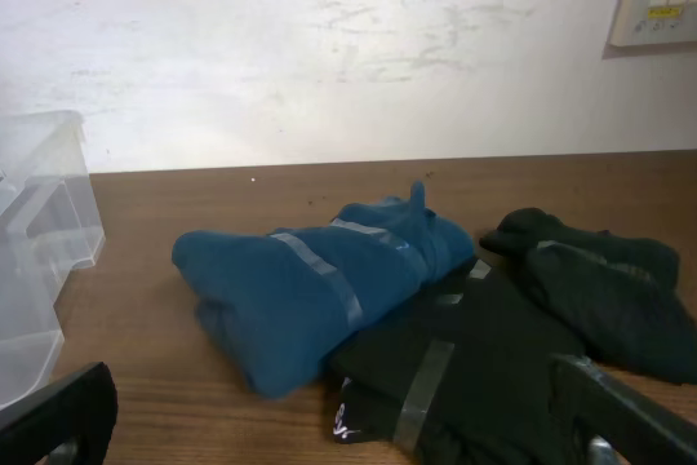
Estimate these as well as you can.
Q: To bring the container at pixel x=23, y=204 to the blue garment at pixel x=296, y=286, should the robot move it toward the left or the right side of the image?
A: right
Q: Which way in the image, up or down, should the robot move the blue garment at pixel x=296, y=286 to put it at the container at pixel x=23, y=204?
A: up
